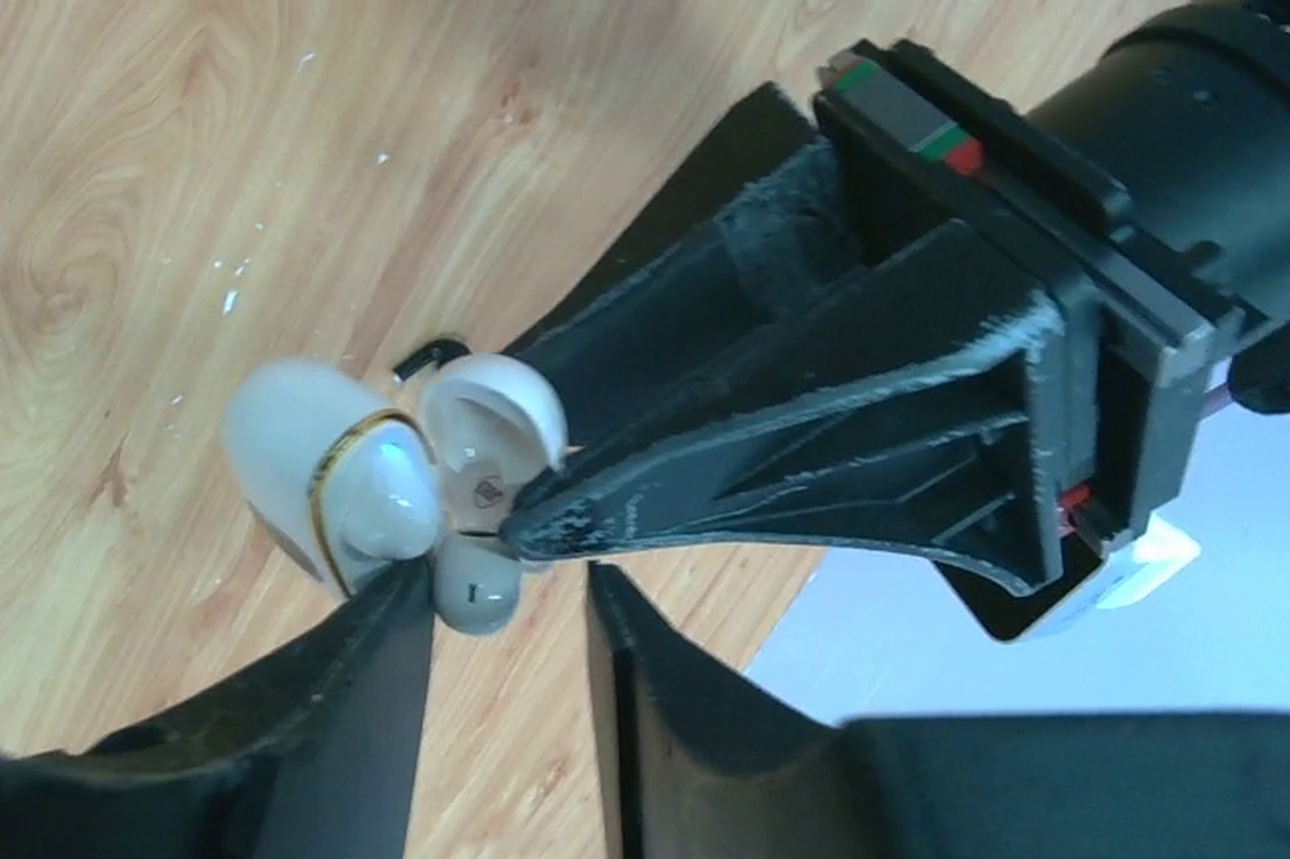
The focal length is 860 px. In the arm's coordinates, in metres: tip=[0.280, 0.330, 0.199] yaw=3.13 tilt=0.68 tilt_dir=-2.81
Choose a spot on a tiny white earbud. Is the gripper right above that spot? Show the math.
Tiny white earbud: pixel (477, 585)
Spot straight below the gripper: (170, 249)
Error right in the picture ≈ -0.009 m (measured in the arm's xy plane; from this camera angle, the point appears right of the landing spot)
Error up in the picture ≈ 0.008 m (measured in the arm's xy plane; from this camera angle, the point appears below the landing spot)
Picture right, in the arm's axes = (cos(yaw), sin(yaw)) = (cos(3.13), sin(3.13)) = (-1.000, 0.012)
Picture up, in the arm's axes = (-sin(yaw), cos(yaw)) = (-0.012, -1.000)
Move = error right * picture right + error up * picture up = -0.009 * (-1.000, 0.012) + 0.008 * (-0.012, -1.000) = (0.009, -0.008) m
Goal = tip + move = (0.280, 0.330) + (0.009, -0.008) = (0.289, 0.322) m
Length of the move = sqrt(0.009^2 + (-0.008)^2) = 0.012 m
Lined up (within 0.02 m)? 0.012 < 0.02, so yes
